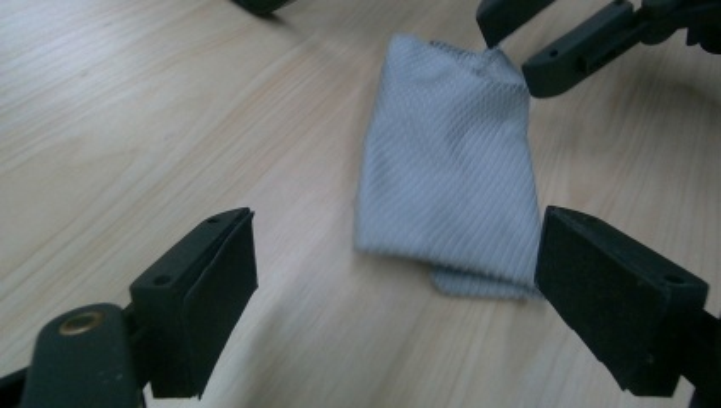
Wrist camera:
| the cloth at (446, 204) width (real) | 68 millimeters |
